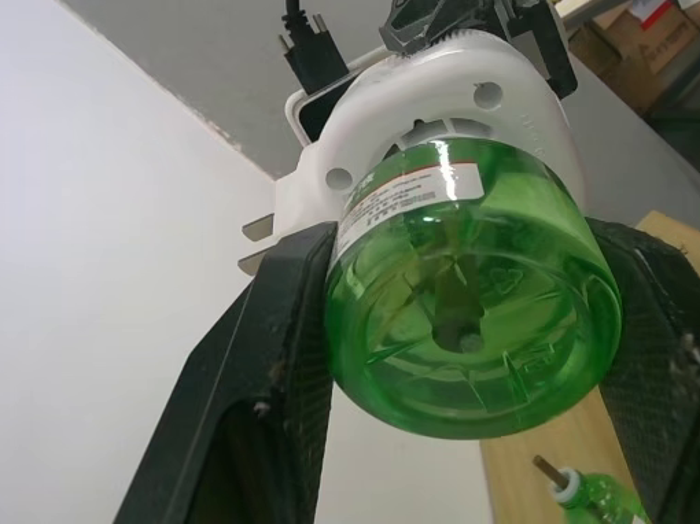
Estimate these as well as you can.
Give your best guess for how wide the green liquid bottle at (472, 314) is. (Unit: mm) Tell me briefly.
I'd say 39 millimeters.
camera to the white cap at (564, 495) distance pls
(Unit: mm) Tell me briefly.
Depth: 305 millimeters.
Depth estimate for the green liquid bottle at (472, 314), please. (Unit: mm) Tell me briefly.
76 millimeters, roughly.
